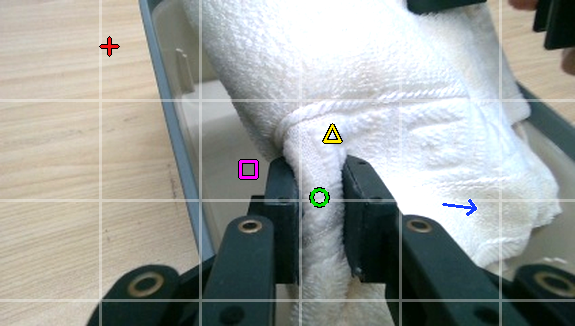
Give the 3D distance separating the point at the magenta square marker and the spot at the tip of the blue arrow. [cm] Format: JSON {"result_cm": 14.9}
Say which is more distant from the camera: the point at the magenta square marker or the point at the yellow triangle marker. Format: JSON {"result": "point at the magenta square marker"}
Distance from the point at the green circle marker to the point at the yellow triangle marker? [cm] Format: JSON {"result_cm": 2.1}
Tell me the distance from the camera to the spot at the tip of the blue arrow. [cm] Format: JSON {"result_cm": 11.7}
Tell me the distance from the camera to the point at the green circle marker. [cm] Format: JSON {"result_cm": 9.1}
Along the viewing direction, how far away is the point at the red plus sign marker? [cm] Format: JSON {"result_cm": 28.8}
